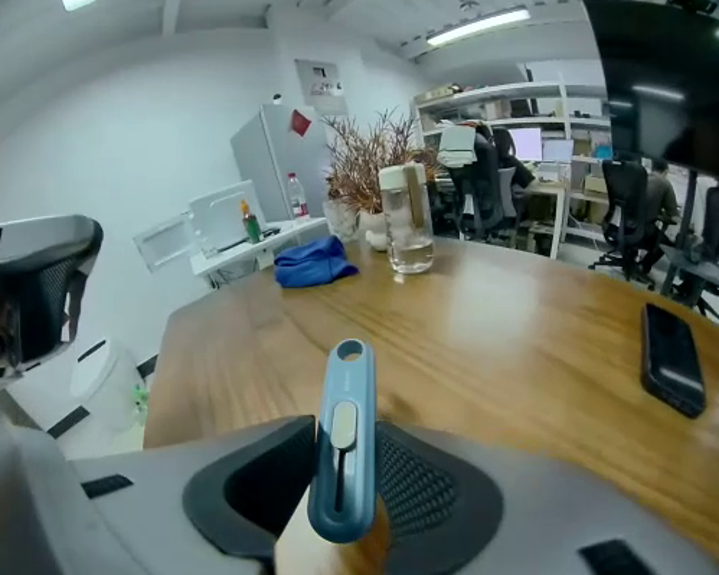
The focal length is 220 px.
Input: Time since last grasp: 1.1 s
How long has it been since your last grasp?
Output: It has been 1.1 seconds since my last grasp.
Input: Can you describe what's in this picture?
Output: A blue utility knife is held up in front of a wooden table with a blue cloth, a clear container of water and a black phone on it, in an office with shelves, chairs and people at desks behind.
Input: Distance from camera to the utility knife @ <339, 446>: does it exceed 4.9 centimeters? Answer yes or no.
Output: Yes
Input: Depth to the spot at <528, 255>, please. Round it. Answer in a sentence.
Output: The camera is separated from the spot at <528, 255> by 34 centimeters.
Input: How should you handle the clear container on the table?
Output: Keep it upright and grip it gently, since it has water in it.
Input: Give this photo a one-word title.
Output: Office
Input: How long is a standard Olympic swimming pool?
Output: 50 metres
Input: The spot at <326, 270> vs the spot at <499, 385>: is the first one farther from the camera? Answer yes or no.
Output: Yes
